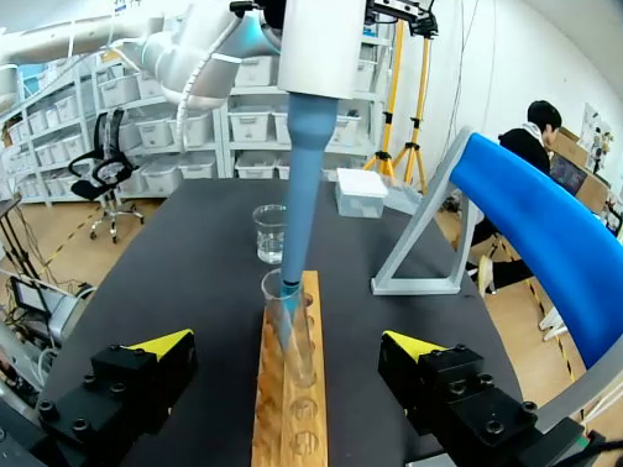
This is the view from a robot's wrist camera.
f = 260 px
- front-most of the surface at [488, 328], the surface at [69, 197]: the surface at [488, 328]
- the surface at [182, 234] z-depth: 0.49 m
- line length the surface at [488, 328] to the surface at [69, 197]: 3.43 m
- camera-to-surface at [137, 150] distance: 1.75 m
